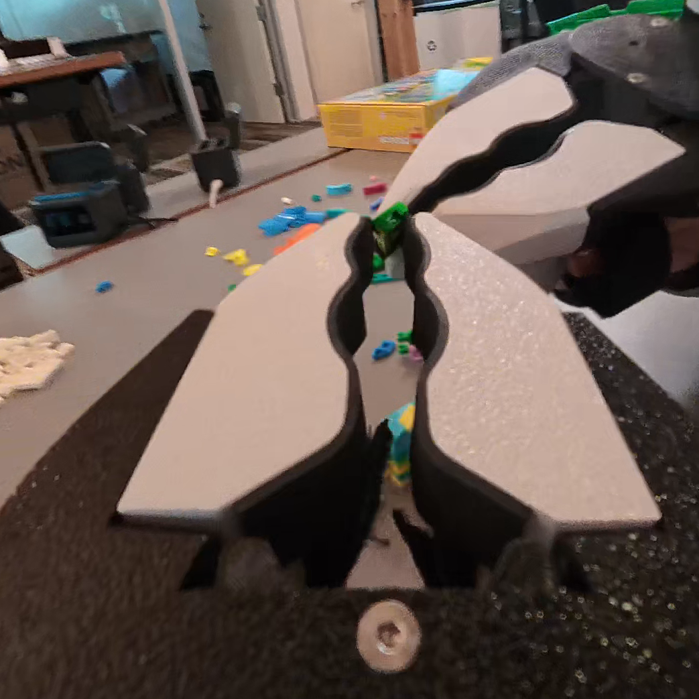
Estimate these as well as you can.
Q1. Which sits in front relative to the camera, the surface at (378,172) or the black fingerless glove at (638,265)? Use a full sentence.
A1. Of the surface at (378,172) and the black fingerless glove at (638,265), the shallower in depth is the black fingerless glove at (638,265).

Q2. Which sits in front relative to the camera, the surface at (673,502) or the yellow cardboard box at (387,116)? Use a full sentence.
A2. Of the surface at (673,502) and the yellow cardboard box at (387,116), the shallower in depth is the surface at (673,502).

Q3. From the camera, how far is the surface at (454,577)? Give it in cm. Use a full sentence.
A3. The estimated depth of the surface at (454,577) from the camera is 19.6cm.

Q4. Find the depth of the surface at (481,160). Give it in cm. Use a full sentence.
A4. The camera is separated from the surface at (481,160) by 15.3cm.

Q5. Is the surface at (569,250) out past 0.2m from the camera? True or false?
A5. false

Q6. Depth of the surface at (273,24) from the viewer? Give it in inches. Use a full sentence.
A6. The surface at (273,24) is at a depth of 165.2in.

